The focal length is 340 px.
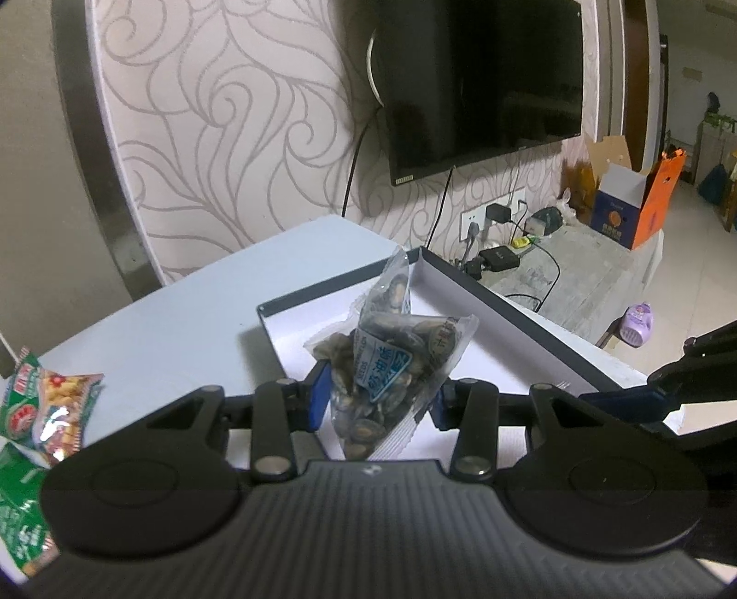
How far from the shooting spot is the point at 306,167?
0.57 metres

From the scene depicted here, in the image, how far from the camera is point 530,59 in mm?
667

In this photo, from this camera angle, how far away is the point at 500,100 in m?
0.67

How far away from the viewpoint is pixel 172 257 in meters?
0.49

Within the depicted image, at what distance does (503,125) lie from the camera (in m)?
0.71

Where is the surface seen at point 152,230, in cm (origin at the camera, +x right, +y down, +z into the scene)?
(-34.8, -9.1, 45.3)

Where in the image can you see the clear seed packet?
(387, 368)

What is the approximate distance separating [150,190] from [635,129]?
2960 mm

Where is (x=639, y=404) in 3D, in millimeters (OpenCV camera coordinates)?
(127, 55, 120)

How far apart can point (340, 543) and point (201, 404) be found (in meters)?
0.06

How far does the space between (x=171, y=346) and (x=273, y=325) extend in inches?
4.82

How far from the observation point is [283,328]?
0.28 m

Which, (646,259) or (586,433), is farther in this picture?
(646,259)

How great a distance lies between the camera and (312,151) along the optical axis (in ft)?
1.84

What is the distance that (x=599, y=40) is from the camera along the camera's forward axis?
964 mm

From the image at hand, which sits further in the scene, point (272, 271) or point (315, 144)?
point (315, 144)

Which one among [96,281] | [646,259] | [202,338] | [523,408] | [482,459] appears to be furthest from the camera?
[646,259]

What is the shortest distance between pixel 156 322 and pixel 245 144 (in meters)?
0.31
